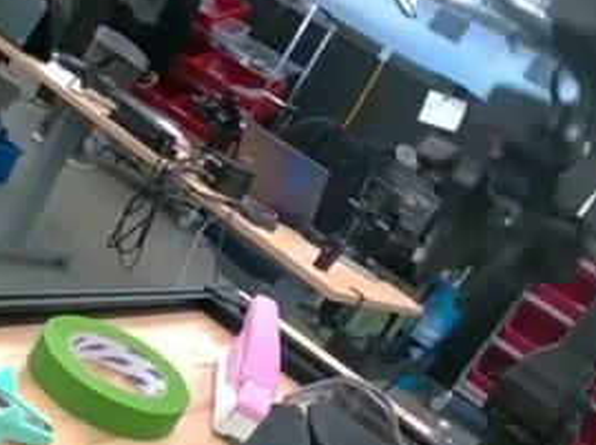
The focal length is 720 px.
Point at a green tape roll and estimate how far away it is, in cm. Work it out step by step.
Location: (138, 412)
Edge pixels: (38, 343), (182, 415)
Size in the image = √((182 − 38)² + (415 − 343)²) = 161 px
Real size ≈ 11.4 cm
Distance = focal length × real size / size in the image = 720 × 11.4 / 161 = 51.0 cm
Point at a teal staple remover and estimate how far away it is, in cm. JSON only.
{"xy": [9, 419], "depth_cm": 41.2}
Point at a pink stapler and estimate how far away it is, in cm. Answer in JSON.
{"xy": [247, 368], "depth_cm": 59.7}
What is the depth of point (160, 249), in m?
3.73
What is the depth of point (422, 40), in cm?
503.8
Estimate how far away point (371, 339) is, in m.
2.11
